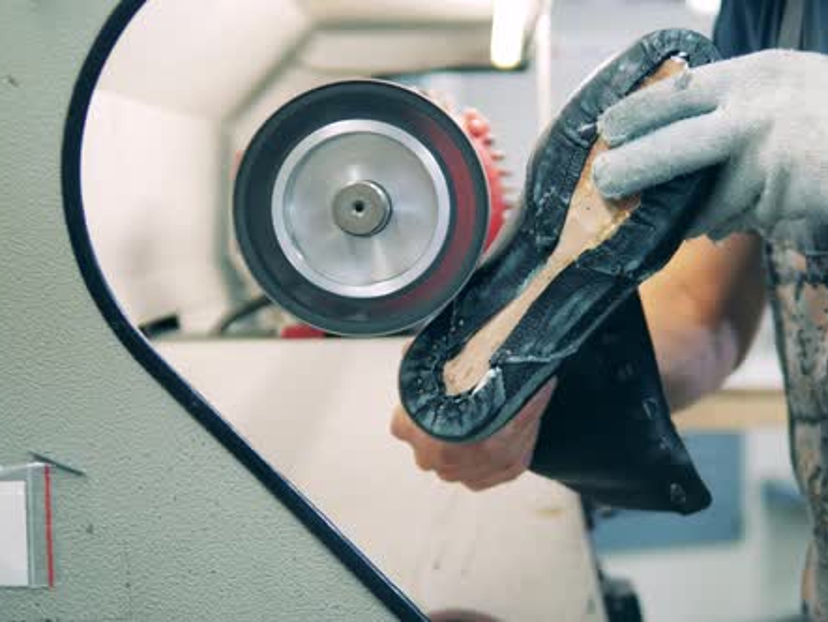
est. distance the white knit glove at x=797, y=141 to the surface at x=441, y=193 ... 195 mm
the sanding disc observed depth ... 687 mm
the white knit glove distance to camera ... 705 mm
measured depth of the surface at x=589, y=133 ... 694 mm
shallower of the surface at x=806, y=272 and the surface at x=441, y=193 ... the surface at x=441, y=193
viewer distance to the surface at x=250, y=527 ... 651 mm
